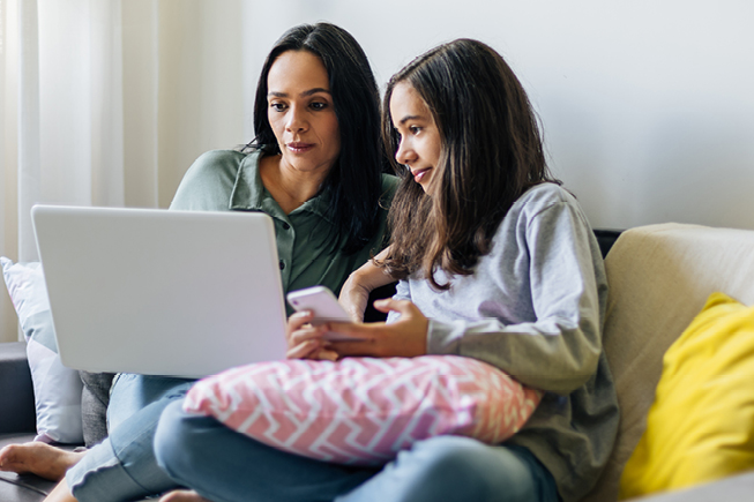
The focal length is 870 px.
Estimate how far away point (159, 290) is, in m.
1.20
